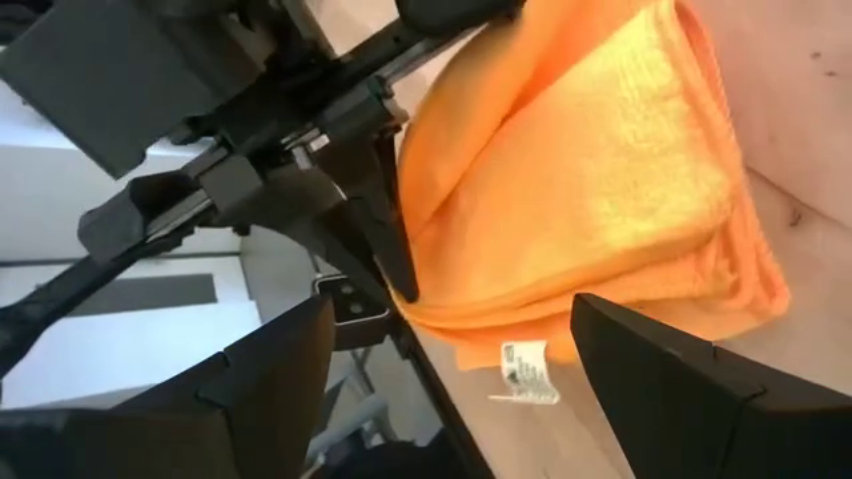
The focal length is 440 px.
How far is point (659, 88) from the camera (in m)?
0.118
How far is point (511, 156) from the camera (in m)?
0.158
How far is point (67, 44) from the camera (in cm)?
8.9
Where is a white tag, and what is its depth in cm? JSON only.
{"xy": [525, 377], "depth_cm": 14.0}
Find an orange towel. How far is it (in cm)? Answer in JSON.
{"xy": [575, 190], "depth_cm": 13.6}
